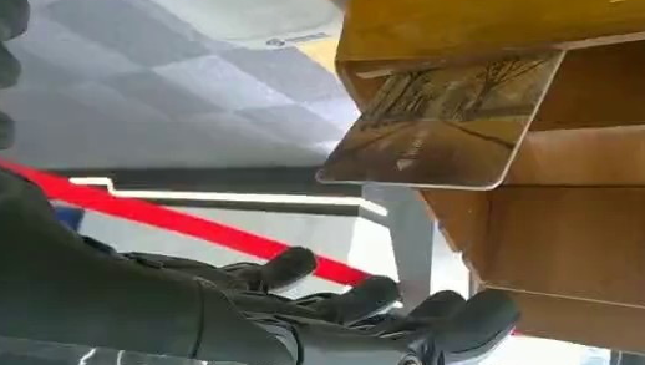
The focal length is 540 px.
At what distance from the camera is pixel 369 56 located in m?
0.167

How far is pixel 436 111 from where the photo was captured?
0.140 meters

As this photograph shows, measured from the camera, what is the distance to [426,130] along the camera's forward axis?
13.7 centimetres

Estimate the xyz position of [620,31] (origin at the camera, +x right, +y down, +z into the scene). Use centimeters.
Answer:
(7.0, -3.6, 11.9)

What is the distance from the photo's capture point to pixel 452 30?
14.9cm

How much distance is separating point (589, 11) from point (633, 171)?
12.2 centimetres

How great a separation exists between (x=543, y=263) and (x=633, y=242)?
1.54 inches

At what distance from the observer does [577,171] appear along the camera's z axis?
0.762ft

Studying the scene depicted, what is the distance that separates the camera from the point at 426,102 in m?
0.146

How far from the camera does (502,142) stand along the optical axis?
11.9 centimetres

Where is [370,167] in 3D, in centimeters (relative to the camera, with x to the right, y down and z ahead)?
(1.2, -0.4, 13.6)

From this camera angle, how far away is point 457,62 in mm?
149

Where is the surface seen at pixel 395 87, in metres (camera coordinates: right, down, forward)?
(0.022, -0.029, 0.160)

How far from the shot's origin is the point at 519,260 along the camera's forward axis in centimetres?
24.4
